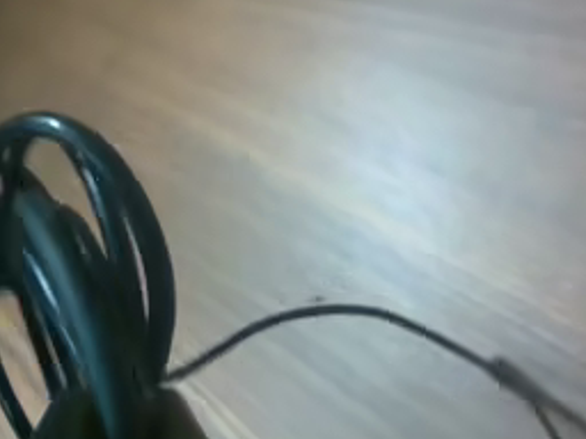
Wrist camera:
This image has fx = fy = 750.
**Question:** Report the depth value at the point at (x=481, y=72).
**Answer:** about 454mm

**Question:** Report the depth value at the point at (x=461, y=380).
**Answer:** about 404mm

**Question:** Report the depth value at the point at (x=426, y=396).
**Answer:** about 410mm

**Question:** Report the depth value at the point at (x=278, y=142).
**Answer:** about 511mm

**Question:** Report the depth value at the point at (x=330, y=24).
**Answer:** about 522mm

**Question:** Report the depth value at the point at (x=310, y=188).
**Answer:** about 487mm

